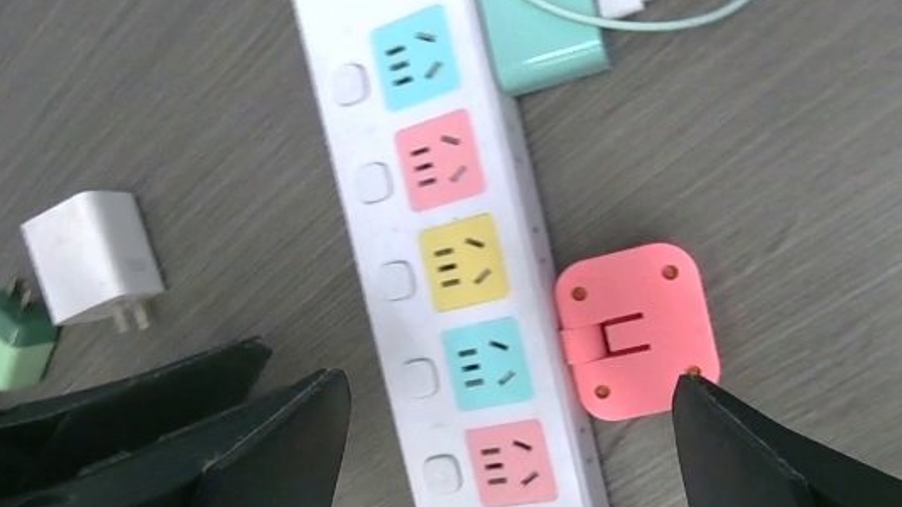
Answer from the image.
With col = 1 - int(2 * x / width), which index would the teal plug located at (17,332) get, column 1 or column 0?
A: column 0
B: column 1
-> B
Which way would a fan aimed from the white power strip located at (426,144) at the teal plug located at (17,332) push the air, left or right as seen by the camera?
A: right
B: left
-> B
